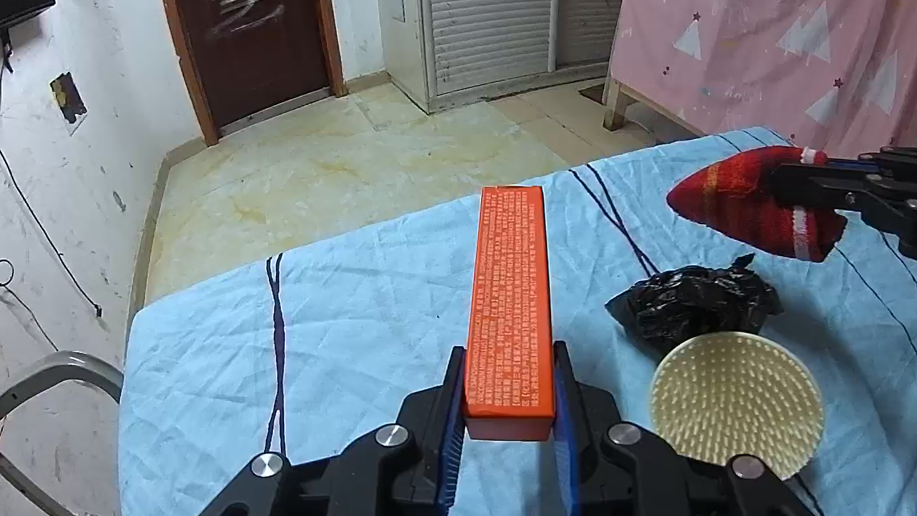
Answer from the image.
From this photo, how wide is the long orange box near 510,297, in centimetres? Approximately 2.3 centimetres.
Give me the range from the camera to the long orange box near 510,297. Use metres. Approximately 0.121 metres.
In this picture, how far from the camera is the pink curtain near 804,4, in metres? Approximately 0.879 metres.
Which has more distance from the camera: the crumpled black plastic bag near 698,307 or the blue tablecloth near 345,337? The blue tablecloth.
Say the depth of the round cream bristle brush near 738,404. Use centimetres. Approximately 12.9 centimetres.
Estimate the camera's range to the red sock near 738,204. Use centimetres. Approximately 16.3 centimetres.
